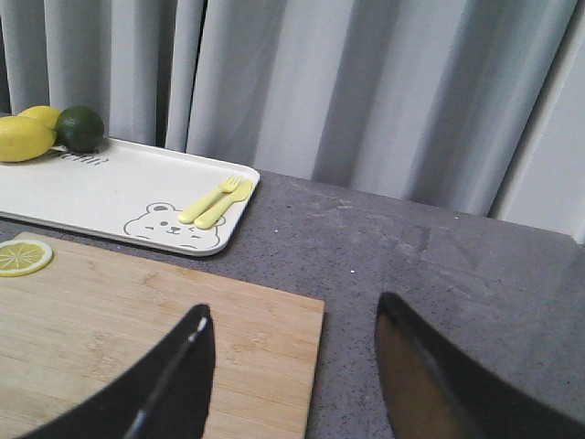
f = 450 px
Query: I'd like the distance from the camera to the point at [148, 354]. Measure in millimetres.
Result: roughly 88 millimetres
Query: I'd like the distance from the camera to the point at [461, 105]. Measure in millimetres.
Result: roughly 710 millimetres
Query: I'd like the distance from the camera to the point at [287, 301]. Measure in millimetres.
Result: roughly 441 millimetres
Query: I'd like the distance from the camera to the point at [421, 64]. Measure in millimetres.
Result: roughly 680 millimetres
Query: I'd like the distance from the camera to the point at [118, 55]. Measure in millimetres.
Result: roughly 739 millimetres
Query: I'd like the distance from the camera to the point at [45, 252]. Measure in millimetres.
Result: roughly 443 millimetres
